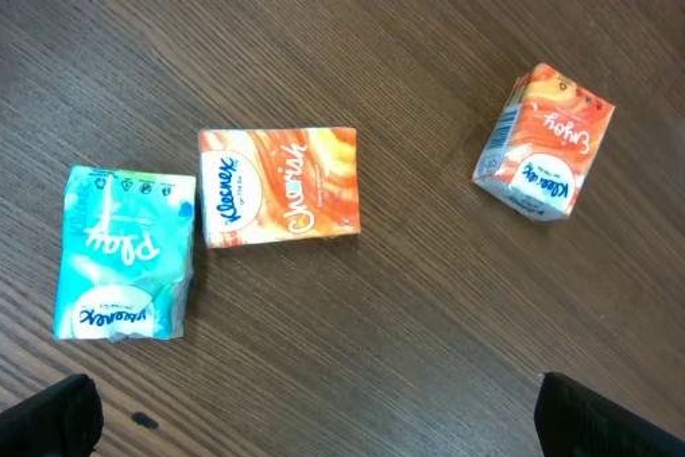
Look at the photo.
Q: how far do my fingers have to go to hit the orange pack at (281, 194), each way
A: Travel 1.6 cm left, 0.5 cm up and 11.6 cm forward.
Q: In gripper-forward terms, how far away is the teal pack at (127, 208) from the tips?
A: 9.1 cm in the pointing direction.
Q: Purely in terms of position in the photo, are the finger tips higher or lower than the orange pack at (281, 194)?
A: In the photo, the finger tips appear lower than the orange pack at (281, 194).
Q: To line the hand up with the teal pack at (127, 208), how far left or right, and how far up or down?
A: You'd go 7.5 cm left and 0.8 cm up.
